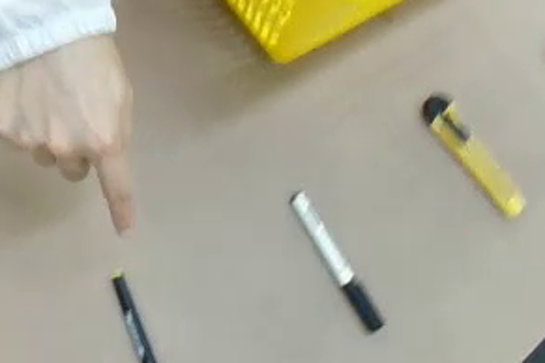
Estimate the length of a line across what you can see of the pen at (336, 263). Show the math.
Physical span ≈ 13.7 cm
Edge pixels: (294, 194), (378, 329)
Apparent span = sqrt((378 - 294)^2 + (329 - 194)^2) = 159 px
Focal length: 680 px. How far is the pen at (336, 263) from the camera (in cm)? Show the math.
Depth = focal length * physical span / apparent span = 680 * 13.7 / 159 = 58.6 cm
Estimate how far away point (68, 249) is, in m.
0.533
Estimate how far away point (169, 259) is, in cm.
54.7
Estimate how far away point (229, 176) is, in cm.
57.8
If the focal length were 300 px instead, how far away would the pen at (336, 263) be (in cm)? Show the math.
Depth = focal length * physical span / apparent span = 300 * 13.7 / 159 = 25.8 cm
